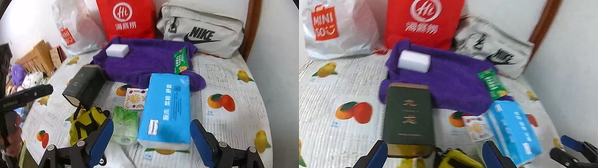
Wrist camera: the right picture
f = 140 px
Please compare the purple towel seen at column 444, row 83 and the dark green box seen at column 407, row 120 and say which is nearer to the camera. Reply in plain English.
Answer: Of the purple towel seen at column 444, row 83 and the dark green box seen at column 407, row 120, the shallower in depth is the dark green box.
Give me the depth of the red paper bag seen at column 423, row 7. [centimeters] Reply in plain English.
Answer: From the viewpoint of this photo, the red paper bag seen at column 423, row 7 is 33.8 cm away.
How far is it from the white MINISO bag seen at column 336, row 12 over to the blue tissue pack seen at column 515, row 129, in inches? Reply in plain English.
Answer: The white MINISO bag seen at column 336, row 12 and the blue tissue pack seen at column 515, row 129 sit about 19.1 in from each other.
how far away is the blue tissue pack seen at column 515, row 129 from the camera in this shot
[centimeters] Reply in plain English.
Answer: In camera coordinates, the blue tissue pack seen at column 515, row 129 has a depth of 26.1 cm.
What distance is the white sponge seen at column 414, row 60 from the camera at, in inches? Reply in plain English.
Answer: The depth of the white sponge seen at column 414, row 60 is 14.2 in.
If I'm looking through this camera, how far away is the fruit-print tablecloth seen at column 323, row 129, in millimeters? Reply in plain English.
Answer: The distance between the lens and the fruit-print tablecloth seen at column 323, row 129 is 208 mm.
